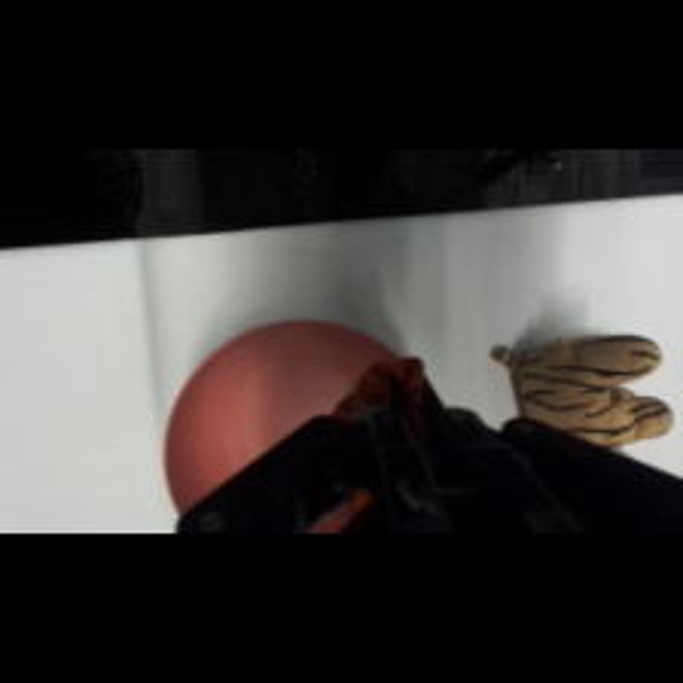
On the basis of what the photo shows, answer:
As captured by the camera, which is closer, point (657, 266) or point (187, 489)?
point (187, 489)

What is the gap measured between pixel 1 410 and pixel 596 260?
468 millimetres

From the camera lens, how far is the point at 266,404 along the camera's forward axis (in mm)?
280

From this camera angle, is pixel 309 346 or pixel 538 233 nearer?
pixel 309 346

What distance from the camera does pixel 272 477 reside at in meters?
0.093

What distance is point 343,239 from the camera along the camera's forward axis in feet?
0.904

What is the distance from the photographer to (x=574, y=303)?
0.291 meters

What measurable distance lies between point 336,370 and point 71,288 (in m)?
0.203

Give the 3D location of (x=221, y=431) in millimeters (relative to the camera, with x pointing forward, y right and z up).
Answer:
(269, -89, -62)

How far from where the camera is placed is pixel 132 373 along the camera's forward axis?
0.910 ft

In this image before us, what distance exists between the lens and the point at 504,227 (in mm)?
282

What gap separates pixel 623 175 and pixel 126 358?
4.256 ft

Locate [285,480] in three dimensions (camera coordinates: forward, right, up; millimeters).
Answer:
(92, -14, -33)

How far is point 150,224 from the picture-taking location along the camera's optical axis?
97.8 cm

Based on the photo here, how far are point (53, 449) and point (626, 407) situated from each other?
0.407m

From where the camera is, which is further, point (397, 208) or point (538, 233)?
point (397, 208)

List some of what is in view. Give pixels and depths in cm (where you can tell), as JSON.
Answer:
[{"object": "striped toy", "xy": [593, 388], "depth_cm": 23.7}, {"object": "ball", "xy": [373, 385]}, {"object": "pink bowl", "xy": [251, 413], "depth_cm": 27.9}]

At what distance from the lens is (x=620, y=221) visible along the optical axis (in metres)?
0.287
